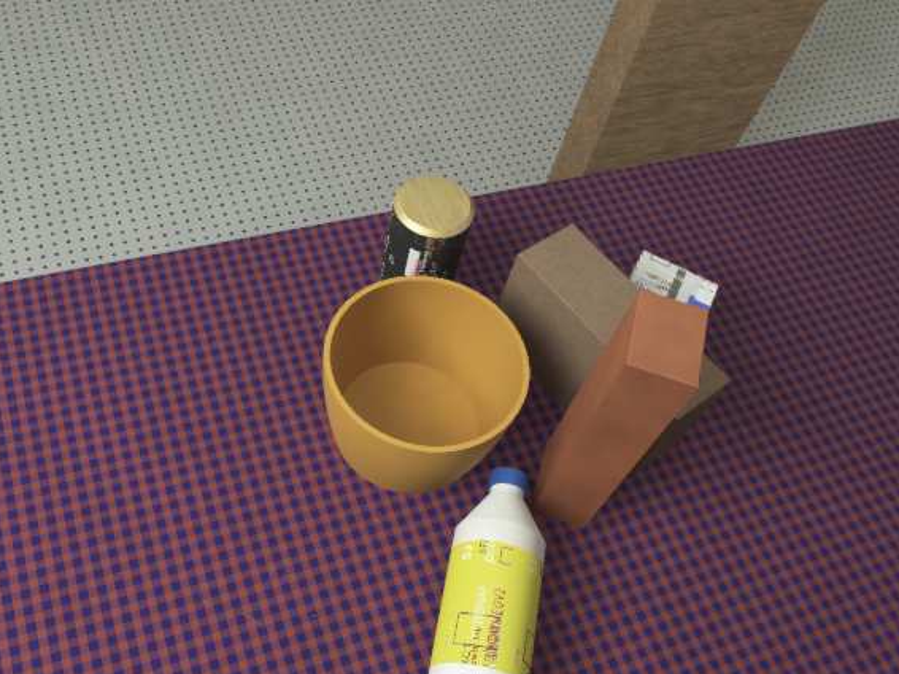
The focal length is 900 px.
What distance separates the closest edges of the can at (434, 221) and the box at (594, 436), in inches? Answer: 6.1in
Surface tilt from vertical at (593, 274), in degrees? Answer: 90°
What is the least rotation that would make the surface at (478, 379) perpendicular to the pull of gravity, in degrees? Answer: 79°
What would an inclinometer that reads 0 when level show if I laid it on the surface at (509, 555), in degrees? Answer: 4°
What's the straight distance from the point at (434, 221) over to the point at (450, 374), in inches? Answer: 5.4in
